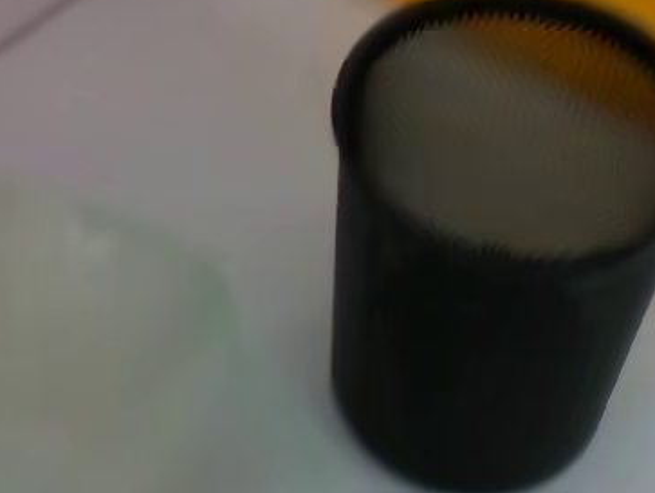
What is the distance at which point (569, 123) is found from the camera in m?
0.27

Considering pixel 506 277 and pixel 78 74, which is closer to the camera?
pixel 506 277

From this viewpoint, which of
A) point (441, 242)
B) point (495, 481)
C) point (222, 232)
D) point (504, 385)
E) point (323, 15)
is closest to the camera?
point (441, 242)

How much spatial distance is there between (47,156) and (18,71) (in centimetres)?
4.0

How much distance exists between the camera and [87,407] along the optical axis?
296mm

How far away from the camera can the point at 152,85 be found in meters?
0.38

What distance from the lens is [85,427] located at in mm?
296

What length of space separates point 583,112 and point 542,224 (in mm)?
32

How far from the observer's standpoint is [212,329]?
281 millimetres

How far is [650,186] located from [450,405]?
0.07 meters

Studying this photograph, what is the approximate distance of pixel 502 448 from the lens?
27.6cm

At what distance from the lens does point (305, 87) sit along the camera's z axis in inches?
15.12

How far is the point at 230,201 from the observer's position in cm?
35.3

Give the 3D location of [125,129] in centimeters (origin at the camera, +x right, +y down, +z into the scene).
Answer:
(-6.7, -3.9, 37.1)

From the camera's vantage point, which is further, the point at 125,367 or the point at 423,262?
the point at 125,367

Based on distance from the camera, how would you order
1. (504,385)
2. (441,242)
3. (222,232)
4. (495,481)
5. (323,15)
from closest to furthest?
(441,242), (504,385), (495,481), (222,232), (323,15)

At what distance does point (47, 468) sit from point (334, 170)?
130 millimetres

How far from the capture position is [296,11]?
0.41m

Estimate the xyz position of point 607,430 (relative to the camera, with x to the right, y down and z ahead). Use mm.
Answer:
(79, 52, 306)

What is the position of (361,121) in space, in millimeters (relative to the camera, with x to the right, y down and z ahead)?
(8, -28, 243)

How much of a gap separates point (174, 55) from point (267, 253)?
3.67 inches

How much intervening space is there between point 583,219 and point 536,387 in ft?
0.13

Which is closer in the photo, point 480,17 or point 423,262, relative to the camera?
point 423,262
